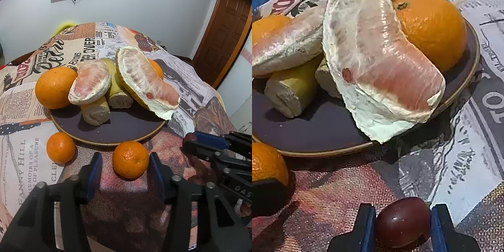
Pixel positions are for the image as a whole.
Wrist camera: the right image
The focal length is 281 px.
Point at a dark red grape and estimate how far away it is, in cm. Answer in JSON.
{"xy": [403, 222], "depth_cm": 11.5}
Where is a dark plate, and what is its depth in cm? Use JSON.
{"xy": [318, 129], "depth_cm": 18.5}
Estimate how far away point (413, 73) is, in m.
0.14
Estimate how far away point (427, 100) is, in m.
0.14
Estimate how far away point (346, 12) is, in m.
0.16
